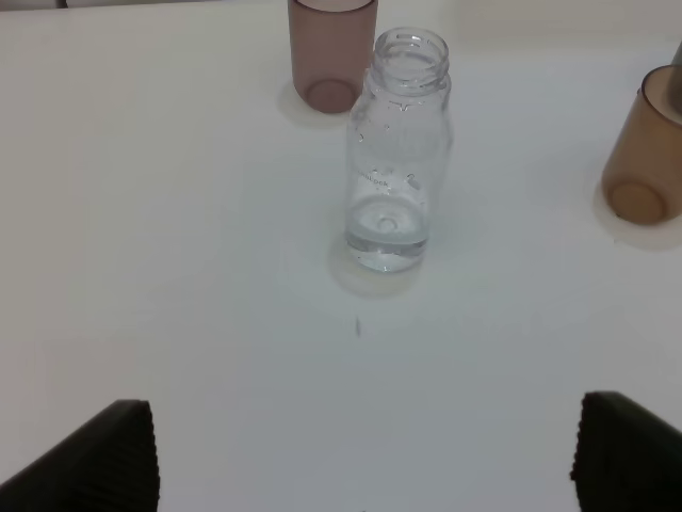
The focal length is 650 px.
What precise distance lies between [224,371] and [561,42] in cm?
45.3

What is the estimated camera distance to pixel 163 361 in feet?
1.28

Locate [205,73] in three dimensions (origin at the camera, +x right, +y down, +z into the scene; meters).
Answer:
(-0.118, -0.158, 0.574)

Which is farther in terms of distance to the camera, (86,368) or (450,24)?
(450,24)

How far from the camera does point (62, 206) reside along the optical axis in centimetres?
46.7

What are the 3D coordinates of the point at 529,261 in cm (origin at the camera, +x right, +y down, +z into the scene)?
(13.0, 0.6, 44.7)

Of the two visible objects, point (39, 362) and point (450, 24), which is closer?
point (39, 362)

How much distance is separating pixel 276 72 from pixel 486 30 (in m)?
0.21

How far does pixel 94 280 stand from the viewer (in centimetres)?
42.6

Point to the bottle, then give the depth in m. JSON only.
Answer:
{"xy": [398, 160], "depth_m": 0.361}

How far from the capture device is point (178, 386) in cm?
37.9

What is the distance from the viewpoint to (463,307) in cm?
42.0

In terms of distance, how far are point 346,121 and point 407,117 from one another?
0.20m

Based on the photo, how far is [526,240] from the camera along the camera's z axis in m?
0.46

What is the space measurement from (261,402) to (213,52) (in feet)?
1.16

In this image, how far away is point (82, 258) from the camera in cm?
43.7

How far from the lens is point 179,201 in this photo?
474mm
